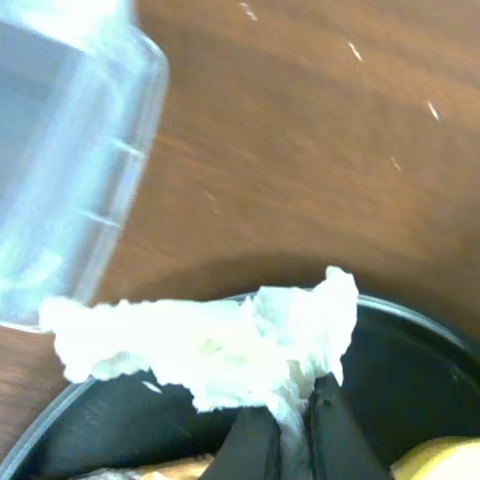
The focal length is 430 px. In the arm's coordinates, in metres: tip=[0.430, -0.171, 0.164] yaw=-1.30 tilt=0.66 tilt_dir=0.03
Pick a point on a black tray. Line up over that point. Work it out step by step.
Black tray: at (431, 388)
Spot straight below the gripper: (247, 348)
Gap right in the image ≈ 0.118 m
Gap up in the image ≈ -0.024 m
Image right, in the arm's axes = (cos(yaw), sin(yaw)) = (cos(-1.30), sin(-1.30)) = (0.267, -0.964)
Image up, in the arm's axes = (-sin(yaw), cos(yaw)) = (0.964, 0.267)
Move = gap right * image right + gap up * image up = 0.118 * (0.267, -0.964) + (-0.024) * (0.964, 0.267) = (0.008, -0.120) m
Target = tip + move = (0.430, -0.171) + (0.008, -0.120) = (0.438, -0.291) m
Length of the move = sqrt(0.008^2 + (-0.120)^2) = 0.120 m
Lined up before the move (within 0.02 m)? 0.120 >= 0.02, so no
